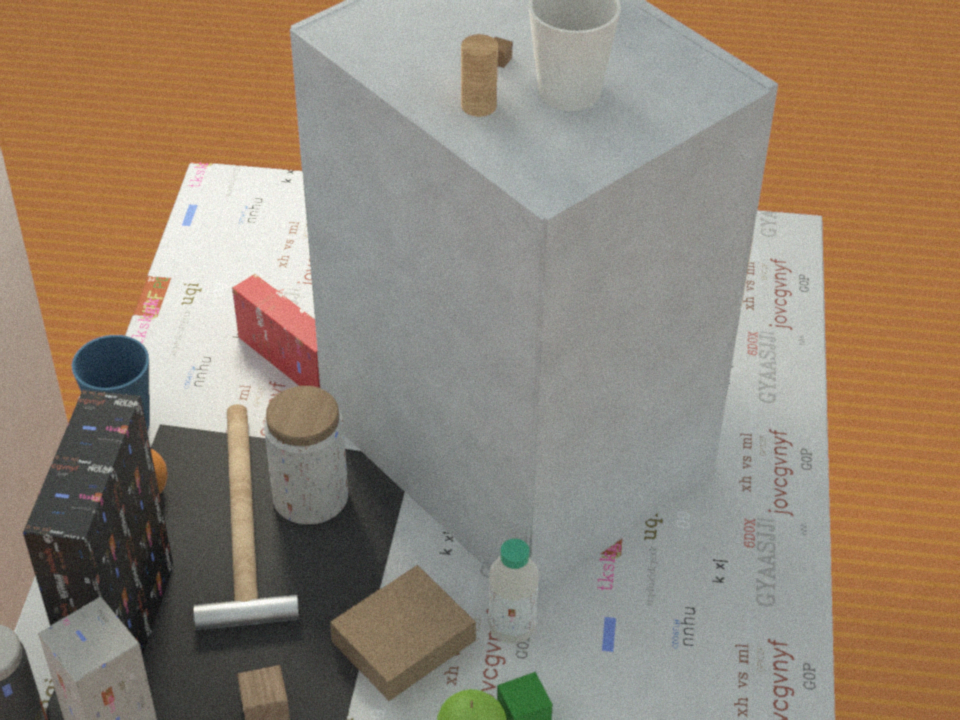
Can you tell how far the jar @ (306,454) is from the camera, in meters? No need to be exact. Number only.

1.9

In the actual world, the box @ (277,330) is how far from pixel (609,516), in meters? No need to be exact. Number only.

0.5

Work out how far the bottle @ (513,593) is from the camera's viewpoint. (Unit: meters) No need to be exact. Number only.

1.8

